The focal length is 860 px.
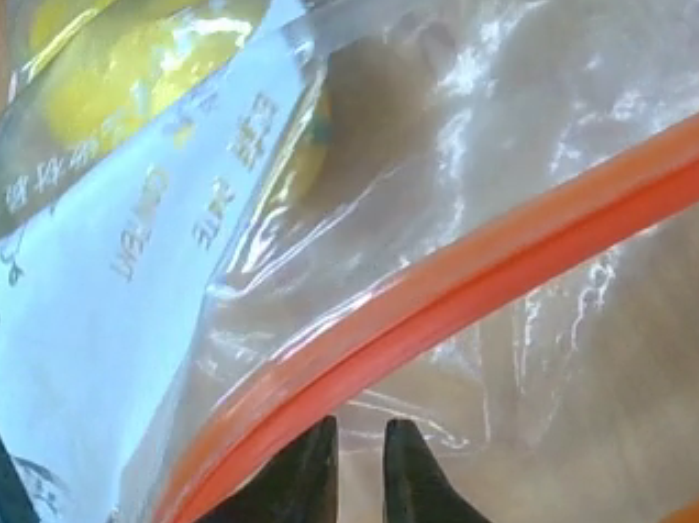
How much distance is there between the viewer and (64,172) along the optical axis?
10.93 inches

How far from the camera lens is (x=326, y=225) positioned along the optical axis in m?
0.240

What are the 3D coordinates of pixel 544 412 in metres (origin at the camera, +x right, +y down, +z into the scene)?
(0.047, 0.036, 0.201)

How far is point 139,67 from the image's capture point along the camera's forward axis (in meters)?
0.259

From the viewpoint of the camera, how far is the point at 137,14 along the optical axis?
0.261 meters

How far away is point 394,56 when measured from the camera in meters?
0.231

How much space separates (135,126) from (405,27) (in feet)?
0.283

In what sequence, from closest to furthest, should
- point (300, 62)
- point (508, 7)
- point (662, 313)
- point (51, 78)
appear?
point (662, 313) → point (508, 7) → point (300, 62) → point (51, 78)

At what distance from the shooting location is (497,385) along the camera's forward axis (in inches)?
8.26

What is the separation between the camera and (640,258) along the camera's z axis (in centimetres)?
18.8

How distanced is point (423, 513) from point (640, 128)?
4.94 inches

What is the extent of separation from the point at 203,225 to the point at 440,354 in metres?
0.073

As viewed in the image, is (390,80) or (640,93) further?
(390,80)

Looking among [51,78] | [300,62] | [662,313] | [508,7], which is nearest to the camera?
[662,313]

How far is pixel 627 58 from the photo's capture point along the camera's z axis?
194 mm

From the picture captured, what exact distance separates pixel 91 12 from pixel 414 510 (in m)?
0.221

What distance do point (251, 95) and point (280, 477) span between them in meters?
0.145

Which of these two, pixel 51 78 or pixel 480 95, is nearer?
pixel 480 95

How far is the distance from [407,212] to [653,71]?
71 mm

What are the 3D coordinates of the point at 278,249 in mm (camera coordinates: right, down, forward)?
(-20, -3, 244)

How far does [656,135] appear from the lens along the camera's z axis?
0.189m

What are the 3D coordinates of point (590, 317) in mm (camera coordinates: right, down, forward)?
(56, 13, 194)

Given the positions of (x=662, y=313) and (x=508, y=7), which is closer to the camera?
(x=662, y=313)
